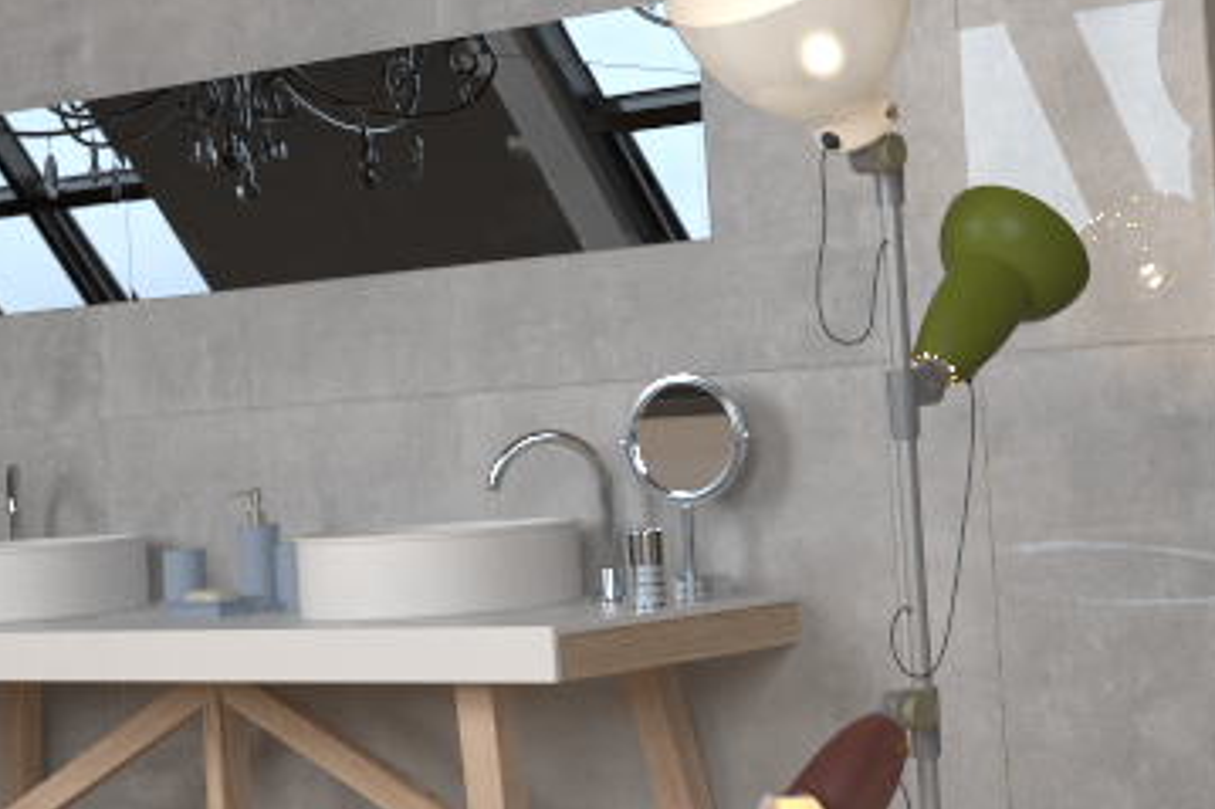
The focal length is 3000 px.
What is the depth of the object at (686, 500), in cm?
455.5
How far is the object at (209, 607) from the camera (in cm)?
489.8
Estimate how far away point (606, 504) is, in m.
4.595
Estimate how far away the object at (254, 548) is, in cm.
503.2
